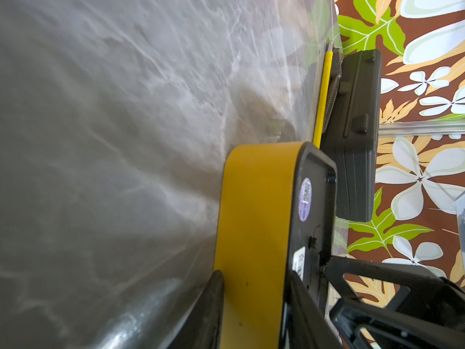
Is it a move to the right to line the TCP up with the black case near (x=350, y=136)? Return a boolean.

true

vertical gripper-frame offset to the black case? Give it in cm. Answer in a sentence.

Aligning the fingers with the black case, as seen in the wrist camera, takes a vertical move of 1.5 centimeters up.

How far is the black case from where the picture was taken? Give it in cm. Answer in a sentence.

Relative to the camera, the black case sits at a depth of 24.6 centimeters.

